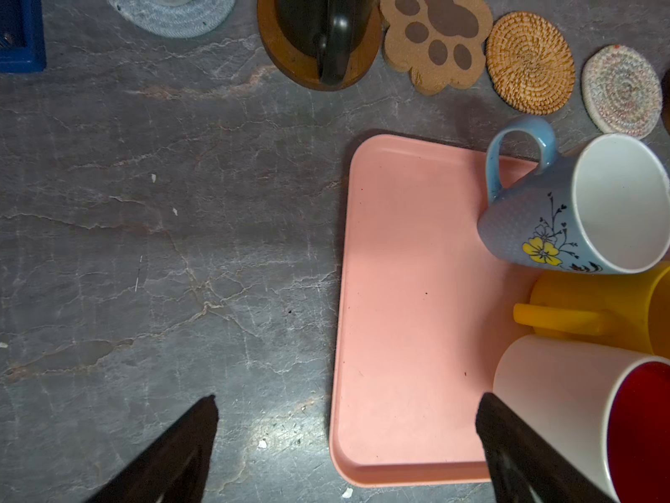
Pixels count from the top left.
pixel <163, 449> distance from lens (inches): 2.9
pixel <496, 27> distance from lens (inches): 11.1
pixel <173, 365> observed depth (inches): 8.6
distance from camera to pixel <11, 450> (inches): 7.9
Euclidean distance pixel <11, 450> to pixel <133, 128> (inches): 8.8
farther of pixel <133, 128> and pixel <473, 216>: pixel <473, 216>
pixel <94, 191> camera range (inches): 8.7
